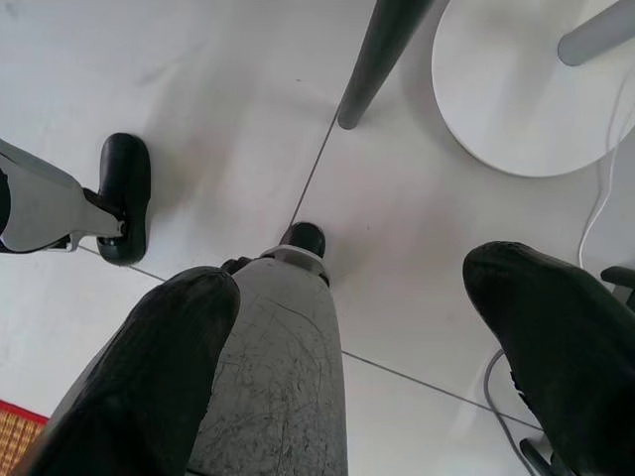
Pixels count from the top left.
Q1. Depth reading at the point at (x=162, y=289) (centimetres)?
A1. about 8.1 centimetres

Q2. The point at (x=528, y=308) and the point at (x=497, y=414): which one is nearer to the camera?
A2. the point at (x=528, y=308)

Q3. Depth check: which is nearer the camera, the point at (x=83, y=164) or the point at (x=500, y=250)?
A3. the point at (x=500, y=250)

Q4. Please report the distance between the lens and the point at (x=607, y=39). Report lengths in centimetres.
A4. about 45.6 centimetres

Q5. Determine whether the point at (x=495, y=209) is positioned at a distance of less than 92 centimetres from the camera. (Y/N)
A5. Y

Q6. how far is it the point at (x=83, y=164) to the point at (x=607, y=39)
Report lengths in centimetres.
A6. about 70.3 centimetres

